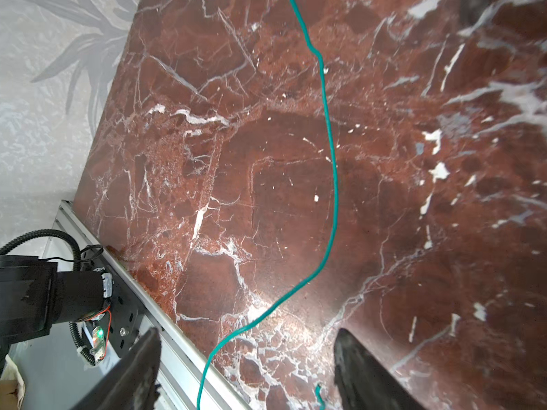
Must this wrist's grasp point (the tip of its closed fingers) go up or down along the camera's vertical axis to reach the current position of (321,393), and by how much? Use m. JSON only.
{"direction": "down", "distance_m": 0.080}

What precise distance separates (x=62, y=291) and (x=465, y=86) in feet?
1.433

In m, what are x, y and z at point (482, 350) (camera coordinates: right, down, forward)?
(0.116, 0.077, 0.146)

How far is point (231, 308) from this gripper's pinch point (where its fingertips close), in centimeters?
14.2

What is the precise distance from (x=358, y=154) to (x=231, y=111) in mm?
156

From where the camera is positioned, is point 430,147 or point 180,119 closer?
point 430,147

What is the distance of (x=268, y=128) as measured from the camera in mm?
244

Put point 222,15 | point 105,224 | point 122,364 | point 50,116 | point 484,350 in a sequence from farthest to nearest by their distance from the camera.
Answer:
point 50,116, point 105,224, point 222,15, point 484,350, point 122,364

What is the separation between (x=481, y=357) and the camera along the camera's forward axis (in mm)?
146

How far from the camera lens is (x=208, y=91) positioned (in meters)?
0.302

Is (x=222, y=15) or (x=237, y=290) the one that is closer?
(x=237, y=290)

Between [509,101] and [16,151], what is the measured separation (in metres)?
0.713

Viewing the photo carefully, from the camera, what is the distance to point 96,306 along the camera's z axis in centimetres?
28.9

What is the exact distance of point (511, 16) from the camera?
17.0 cm

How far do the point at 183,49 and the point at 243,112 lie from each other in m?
0.191

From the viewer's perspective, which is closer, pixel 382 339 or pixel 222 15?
pixel 382 339

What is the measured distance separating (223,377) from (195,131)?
267 mm

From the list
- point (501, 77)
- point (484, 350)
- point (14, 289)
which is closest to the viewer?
point (484, 350)

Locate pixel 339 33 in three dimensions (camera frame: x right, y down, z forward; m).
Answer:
(0.060, -0.149, 0.226)

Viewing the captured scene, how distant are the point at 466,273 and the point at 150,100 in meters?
0.443

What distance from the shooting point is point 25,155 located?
421mm

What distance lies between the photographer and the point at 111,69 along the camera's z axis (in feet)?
1.666

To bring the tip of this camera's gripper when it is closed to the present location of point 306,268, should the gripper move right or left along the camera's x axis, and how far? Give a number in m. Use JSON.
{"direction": "right", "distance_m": 0.040}

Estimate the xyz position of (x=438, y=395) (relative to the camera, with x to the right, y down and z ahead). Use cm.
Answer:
(9.6, 10.6, 15.0)

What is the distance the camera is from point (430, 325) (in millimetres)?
158

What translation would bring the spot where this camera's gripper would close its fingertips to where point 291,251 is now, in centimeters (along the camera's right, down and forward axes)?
(2.8, -1.2, 11.5)

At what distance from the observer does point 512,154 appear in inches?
6.19
